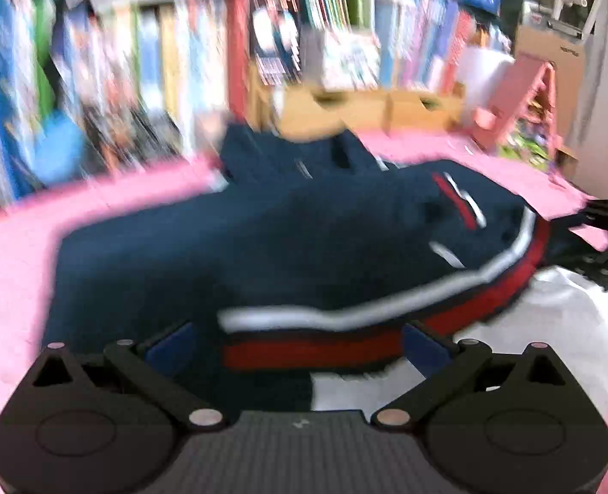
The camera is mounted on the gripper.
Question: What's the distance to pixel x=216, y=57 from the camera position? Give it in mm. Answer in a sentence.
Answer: The distance from the camera to pixel x=216, y=57 is 360 mm.

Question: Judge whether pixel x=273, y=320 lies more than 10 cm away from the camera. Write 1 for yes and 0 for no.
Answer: 1

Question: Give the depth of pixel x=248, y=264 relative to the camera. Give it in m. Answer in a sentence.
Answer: The camera is separated from pixel x=248, y=264 by 0.194 m.

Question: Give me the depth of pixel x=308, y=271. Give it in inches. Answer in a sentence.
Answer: The z-distance from the camera to pixel x=308, y=271 is 7.7 in.

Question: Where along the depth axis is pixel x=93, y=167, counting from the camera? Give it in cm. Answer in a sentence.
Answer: In this image, the depth of pixel x=93, y=167 is roughly 32.1 cm.

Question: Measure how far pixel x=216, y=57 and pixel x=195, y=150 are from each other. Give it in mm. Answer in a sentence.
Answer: The straight-line distance between pixel x=216, y=57 and pixel x=195, y=150 is 134 mm.

